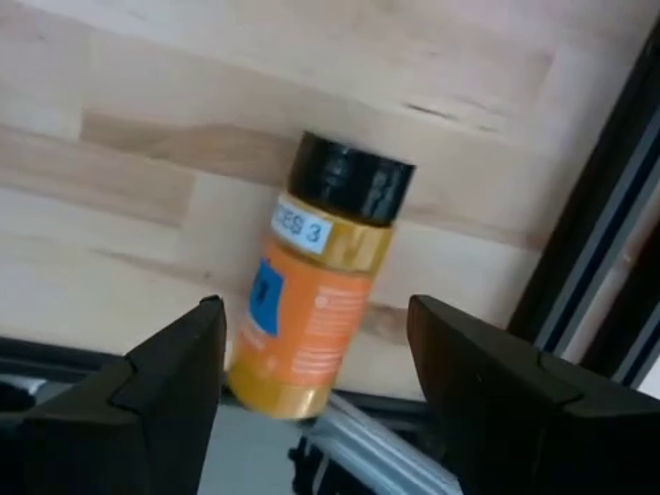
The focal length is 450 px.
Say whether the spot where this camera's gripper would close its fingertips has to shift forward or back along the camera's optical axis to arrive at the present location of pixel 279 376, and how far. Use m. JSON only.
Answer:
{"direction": "forward", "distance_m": 0.067}

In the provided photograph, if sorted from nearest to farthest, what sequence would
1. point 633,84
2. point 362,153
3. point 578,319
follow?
point 362,153 < point 633,84 < point 578,319

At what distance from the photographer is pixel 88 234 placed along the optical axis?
0.181 meters

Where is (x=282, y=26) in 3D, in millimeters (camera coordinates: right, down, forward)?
(-18, -84, 169)

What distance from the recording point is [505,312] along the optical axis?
246mm

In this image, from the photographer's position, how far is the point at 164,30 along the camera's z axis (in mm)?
160

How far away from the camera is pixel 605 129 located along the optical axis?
21.2 cm

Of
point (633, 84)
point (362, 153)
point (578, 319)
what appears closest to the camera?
point (362, 153)

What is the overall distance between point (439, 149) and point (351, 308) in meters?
0.082

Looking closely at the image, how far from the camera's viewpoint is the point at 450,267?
22.7cm

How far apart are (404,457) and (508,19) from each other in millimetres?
194

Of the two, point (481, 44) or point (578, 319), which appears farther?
point (578, 319)

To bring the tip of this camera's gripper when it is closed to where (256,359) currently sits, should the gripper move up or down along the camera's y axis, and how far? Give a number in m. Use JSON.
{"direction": "down", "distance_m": 0.027}

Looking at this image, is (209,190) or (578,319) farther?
(578,319)

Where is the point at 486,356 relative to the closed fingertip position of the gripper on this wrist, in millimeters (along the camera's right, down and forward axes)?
(28, 1, -27)

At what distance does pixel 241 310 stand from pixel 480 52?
153 mm

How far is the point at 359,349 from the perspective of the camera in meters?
0.235

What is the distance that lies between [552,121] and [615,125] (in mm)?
27

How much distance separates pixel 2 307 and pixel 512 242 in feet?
0.787

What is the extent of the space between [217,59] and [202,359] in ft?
0.423

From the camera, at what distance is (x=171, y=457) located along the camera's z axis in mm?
67

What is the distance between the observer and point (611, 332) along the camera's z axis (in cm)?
25.6

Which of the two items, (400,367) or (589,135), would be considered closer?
(589,135)

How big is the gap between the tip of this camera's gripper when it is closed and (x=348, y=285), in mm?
60

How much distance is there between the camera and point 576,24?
195 mm

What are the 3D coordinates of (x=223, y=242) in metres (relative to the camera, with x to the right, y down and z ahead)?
(-0.048, -0.002, 0.196)

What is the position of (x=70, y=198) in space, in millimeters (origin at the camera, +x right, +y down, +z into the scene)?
(-107, -20, 174)
